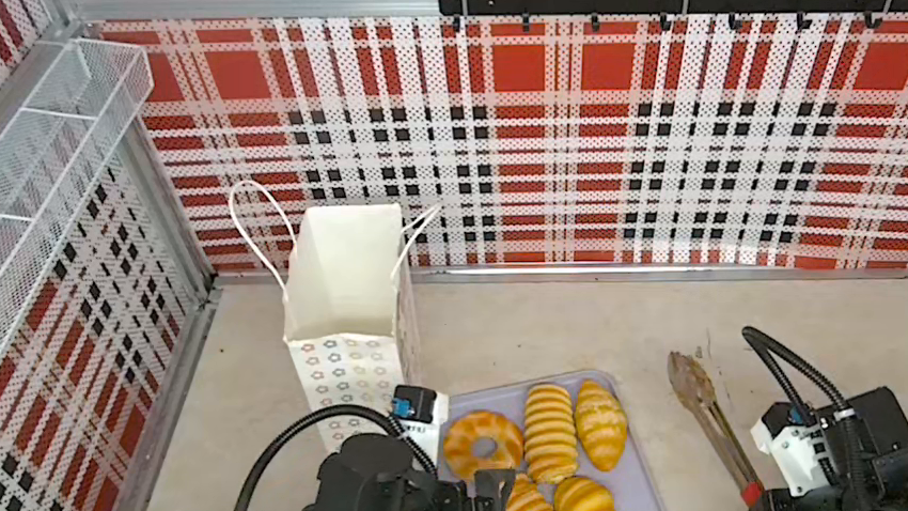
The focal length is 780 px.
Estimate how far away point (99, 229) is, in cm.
101.3
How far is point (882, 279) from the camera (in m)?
1.240
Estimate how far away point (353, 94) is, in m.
1.037
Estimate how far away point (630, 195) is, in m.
1.192
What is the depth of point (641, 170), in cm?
115.2
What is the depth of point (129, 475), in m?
1.062
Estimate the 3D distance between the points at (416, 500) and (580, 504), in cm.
29.9
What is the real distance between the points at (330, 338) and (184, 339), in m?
0.537
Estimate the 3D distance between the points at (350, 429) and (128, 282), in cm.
42.0
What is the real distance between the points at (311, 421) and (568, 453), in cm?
39.4
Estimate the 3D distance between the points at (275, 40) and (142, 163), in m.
0.267
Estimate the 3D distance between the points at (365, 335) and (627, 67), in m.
0.495
